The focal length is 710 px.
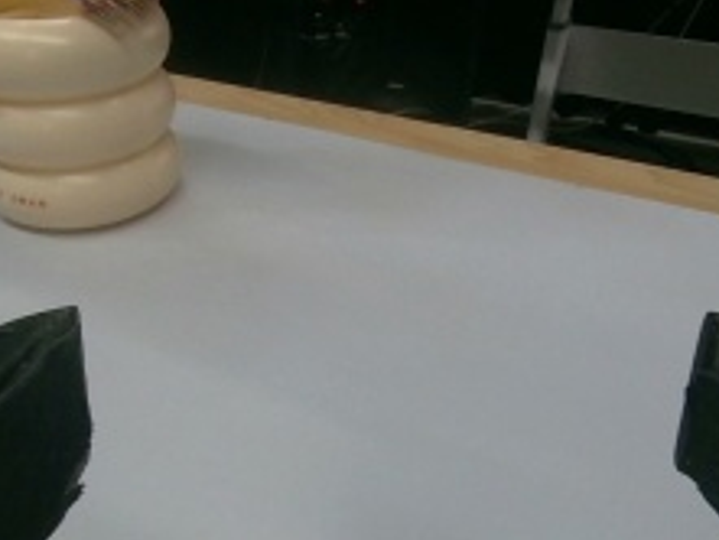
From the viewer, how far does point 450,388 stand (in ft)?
0.84

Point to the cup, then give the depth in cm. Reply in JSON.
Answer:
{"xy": [60, 105], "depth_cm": 30.2}

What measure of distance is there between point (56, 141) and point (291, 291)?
0.12 m

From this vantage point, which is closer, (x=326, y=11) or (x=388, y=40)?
(x=326, y=11)

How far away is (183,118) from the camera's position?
46.5 cm

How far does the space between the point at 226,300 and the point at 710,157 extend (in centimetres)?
194.4

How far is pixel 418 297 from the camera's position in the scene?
0.997ft

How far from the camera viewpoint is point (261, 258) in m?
0.32

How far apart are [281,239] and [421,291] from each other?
0.07 m

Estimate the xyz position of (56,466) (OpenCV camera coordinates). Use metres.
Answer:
(-0.035, 0.023, 0.079)

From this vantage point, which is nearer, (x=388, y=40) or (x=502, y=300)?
(x=502, y=300)

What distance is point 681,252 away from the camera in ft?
1.13

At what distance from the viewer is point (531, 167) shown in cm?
47.0

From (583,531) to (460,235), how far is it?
0.17 m

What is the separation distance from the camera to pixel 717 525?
0.21 m

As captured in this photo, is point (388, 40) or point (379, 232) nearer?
point (379, 232)

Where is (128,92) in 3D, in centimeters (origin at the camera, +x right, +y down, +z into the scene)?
(-10.5, -8.0, 31.7)

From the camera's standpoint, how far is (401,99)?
2152 mm
